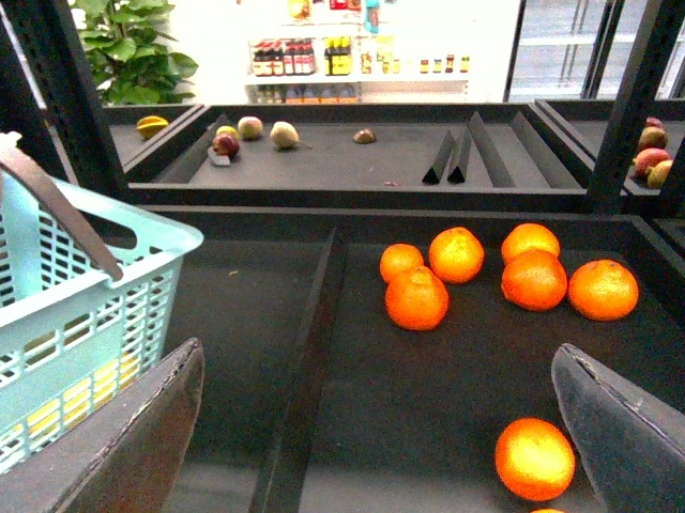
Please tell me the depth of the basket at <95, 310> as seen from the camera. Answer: 32.5 cm
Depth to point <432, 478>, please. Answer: 48.0 cm
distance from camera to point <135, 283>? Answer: 34.4 cm
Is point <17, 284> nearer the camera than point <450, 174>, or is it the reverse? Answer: Point <17, 284>
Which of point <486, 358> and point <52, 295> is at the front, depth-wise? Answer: Point <52, 295>
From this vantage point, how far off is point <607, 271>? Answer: 63.4 cm
